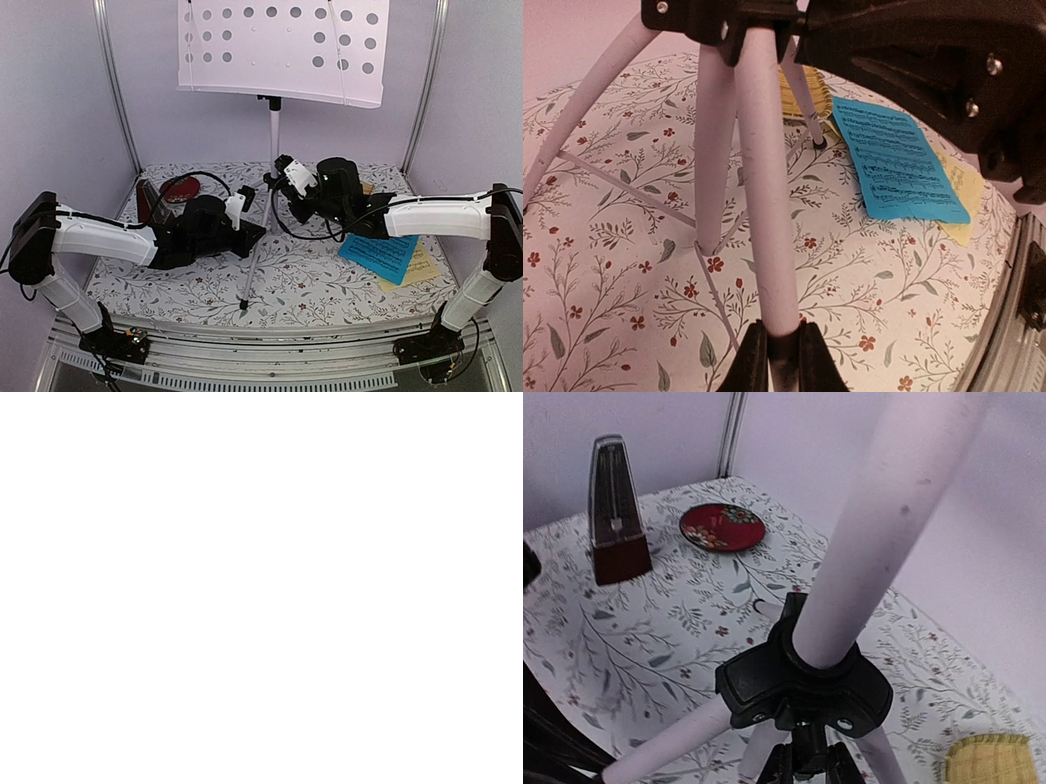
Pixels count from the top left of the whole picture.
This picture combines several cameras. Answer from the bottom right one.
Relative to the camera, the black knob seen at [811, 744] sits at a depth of 0.085 metres.
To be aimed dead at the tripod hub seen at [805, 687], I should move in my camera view up.
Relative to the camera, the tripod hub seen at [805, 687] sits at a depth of 0.088 metres.
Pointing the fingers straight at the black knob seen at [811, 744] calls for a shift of 0.000 metres to the right and 0.011 metres up.
